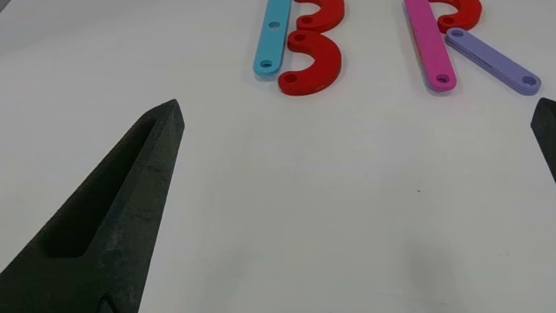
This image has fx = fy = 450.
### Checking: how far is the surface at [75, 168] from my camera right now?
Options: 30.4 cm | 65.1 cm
30.4 cm

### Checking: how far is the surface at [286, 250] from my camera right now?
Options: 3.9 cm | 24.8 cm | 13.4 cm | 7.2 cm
24.8 cm

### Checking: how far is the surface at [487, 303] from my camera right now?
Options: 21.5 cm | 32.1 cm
21.5 cm

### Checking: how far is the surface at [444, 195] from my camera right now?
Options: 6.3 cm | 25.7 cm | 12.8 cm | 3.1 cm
25.7 cm

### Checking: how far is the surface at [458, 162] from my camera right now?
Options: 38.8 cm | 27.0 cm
27.0 cm

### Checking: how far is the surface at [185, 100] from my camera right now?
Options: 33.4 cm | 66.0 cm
33.4 cm

